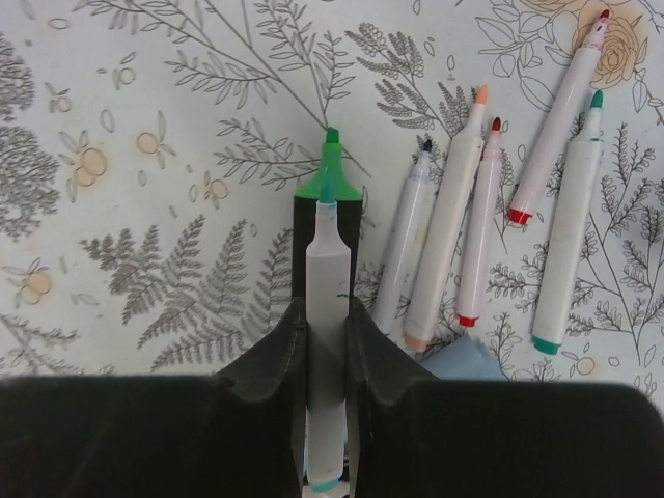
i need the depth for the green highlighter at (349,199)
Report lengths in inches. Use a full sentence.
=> The estimated depth of the green highlighter at (349,199) from the camera is 6.2 in.
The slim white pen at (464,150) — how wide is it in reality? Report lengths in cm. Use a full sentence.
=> The width of the slim white pen at (464,150) is 1.2 cm.
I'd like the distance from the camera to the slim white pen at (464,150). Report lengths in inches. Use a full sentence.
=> Seen from the camera, the slim white pen at (464,150) lies at a depth of 6.4 in.
